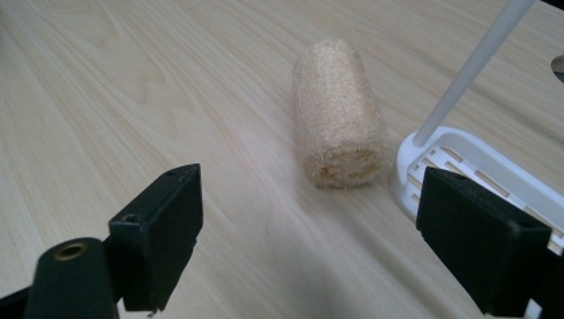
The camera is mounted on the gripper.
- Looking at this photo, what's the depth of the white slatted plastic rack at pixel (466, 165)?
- ~183mm
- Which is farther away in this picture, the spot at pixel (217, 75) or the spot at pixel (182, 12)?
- the spot at pixel (182, 12)
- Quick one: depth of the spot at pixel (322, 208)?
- ~169mm
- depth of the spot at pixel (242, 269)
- ~150mm
